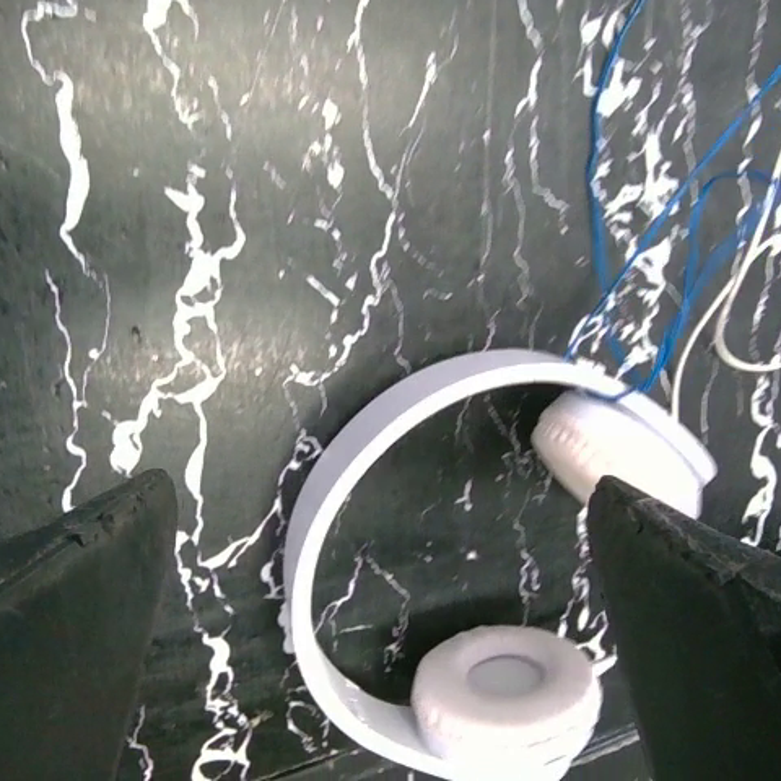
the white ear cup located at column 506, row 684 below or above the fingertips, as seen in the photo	below
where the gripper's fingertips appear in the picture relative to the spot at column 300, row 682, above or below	above
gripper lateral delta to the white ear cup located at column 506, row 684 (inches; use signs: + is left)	-2.3
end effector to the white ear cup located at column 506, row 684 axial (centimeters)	2.6
